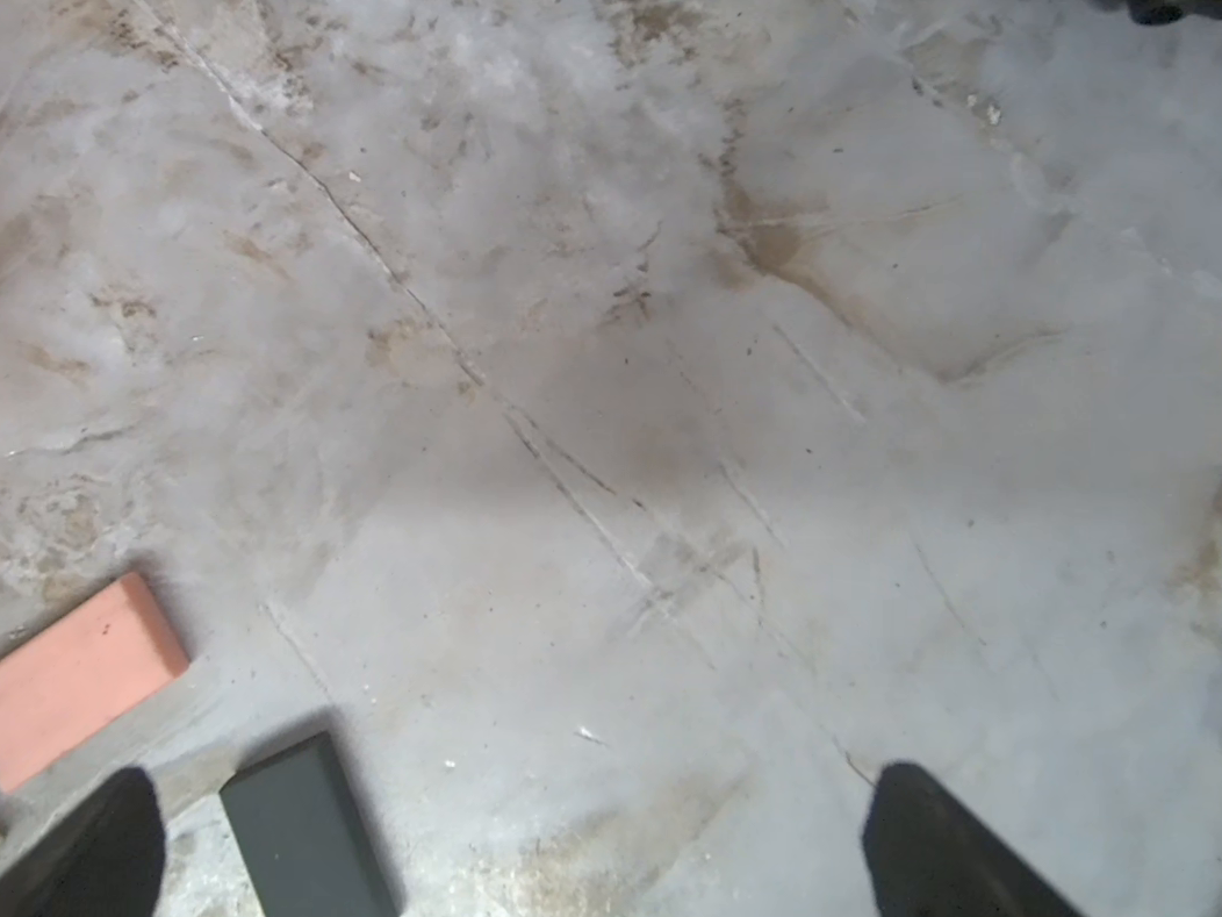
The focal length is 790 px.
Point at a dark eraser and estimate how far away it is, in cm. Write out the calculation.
Location: (311, 862)
Edges: (249, 877), (373, 827)
Size in pixels = sqrt((373 - 249)**2 + (877 - 827)**2) = 134 px
Physical size ~ 2.8 cm
Distance from the camera = focal length * physical size / size in pixels = 790 * 2.8 / 134 = 16.5 cm
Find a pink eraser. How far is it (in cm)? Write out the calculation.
Location: (73, 675)
Edges: (38, 635), (103, 728)
Size in pixels = sqrt((103 - 38)**2 + (728 - 635)**2) = 113 px
Physical size ~ 2.4 cm
Distance from the camera = focal length * physical size / size in pixels = 790 * 2.4 / 113 = 16.8 cm
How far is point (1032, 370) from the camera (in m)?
0.19
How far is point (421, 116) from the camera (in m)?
0.20
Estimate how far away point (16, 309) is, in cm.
19.1
